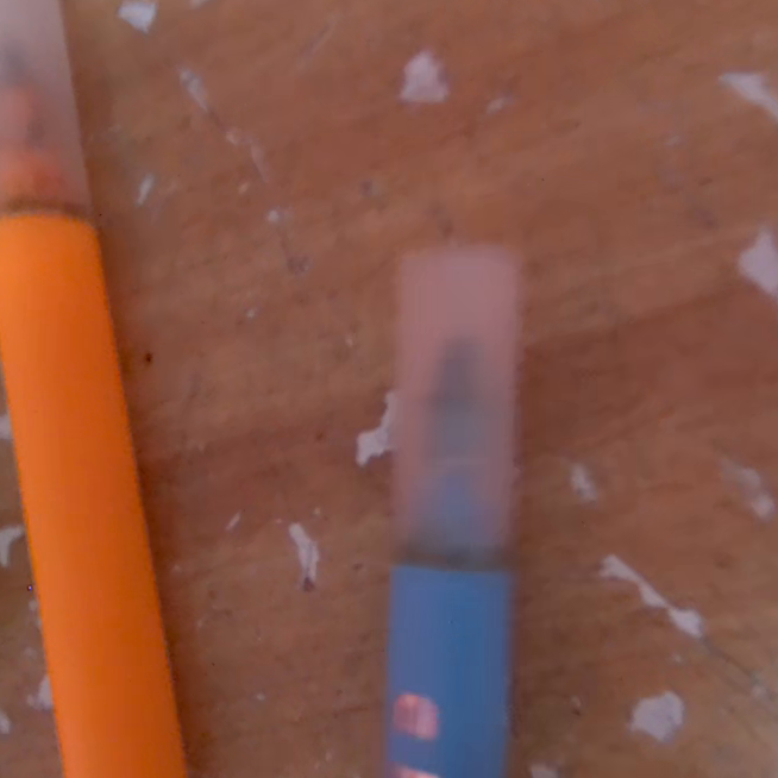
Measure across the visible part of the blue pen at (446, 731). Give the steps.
Actual size ~ 1.5 cm
Edges: (386, 730), (509, 733)
Size in pixels = sqrt((509 - 386)**2 + (733 - 730)**2) = 123 px
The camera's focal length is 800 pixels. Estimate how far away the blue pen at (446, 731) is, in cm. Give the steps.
Distance from the camera = focal length * actual size / size in pixels = 800 * 1.5 / 123 = 9.8 cm
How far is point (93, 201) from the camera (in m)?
0.122
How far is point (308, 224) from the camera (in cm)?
11.4
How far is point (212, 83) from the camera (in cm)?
11.8
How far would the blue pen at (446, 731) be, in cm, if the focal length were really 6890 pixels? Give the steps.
Distance from the camera = focal length * actual size / size in pixels = 6890 * 1.5 / 123 = 84.0 cm
